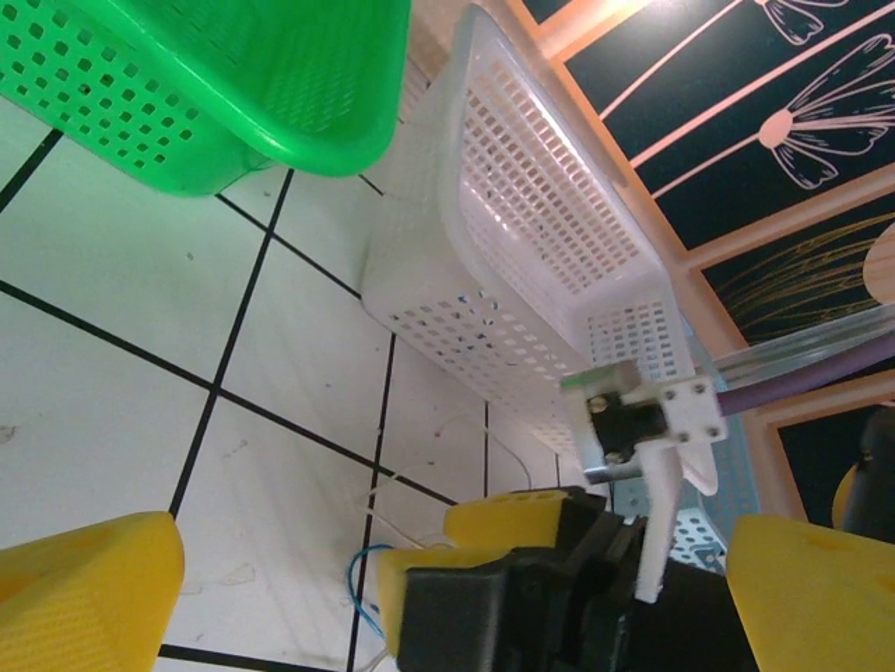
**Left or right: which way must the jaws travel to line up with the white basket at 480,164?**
Easy: right.

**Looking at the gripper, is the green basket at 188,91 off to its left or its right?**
Left, judging by the image.

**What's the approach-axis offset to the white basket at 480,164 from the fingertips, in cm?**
Looks like 43.2 centimetres.

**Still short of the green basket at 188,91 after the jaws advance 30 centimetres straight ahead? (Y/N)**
N

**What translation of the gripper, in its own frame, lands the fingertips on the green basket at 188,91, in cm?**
Shift 8.2 centimetres left, 6.5 centimetres up and 11.7 centimetres forward.

